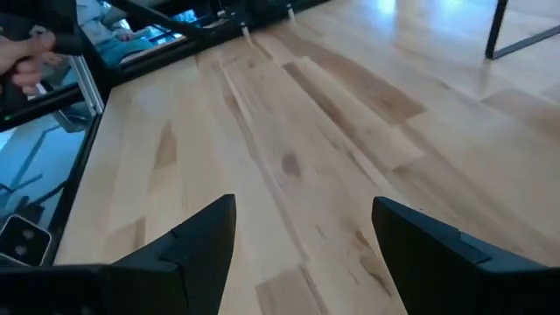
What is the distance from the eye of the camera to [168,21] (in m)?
0.565

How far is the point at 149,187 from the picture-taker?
0.320 m

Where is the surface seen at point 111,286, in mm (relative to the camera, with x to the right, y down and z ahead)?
(-24, 18, 38)

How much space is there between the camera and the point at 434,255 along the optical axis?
0.072 m

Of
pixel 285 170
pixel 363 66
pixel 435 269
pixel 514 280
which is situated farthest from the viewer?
pixel 363 66

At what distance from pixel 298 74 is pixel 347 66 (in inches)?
2.83

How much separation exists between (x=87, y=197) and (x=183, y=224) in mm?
335

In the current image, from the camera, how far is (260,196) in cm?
26.8

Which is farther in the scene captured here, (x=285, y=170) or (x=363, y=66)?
(x=363, y=66)

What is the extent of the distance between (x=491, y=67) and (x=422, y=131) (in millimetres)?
132

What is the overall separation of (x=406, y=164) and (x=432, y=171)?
0.070ft

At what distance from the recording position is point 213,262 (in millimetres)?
78

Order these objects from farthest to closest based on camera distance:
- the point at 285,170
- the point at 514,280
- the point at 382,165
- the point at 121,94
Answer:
the point at 121,94 → the point at 285,170 → the point at 382,165 → the point at 514,280

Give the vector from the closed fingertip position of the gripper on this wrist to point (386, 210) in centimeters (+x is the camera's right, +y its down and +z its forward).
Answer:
(2.3, -0.1, -1.4)

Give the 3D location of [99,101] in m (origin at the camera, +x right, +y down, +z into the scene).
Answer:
(-0.350, -0.107, 0.527)

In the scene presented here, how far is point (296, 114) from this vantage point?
0.350 m

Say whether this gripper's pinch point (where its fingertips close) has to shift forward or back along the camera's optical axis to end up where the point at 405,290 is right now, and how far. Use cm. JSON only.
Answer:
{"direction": "back", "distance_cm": 2.4}

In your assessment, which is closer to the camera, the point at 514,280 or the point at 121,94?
the point at 514,280

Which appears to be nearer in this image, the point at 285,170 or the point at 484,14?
the point at 285,170

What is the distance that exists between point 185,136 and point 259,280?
0.237 meters

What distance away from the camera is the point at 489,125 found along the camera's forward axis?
25.6 centimetres

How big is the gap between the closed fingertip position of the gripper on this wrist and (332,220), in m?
0.126

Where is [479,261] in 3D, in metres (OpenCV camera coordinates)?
(0.042, 0.022, 0.060)

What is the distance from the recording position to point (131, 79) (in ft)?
1.974

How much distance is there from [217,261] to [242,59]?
491 mm

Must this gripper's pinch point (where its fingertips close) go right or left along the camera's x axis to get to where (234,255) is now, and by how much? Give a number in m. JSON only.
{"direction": "left", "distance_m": 0.051}

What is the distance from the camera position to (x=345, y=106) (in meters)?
0.335
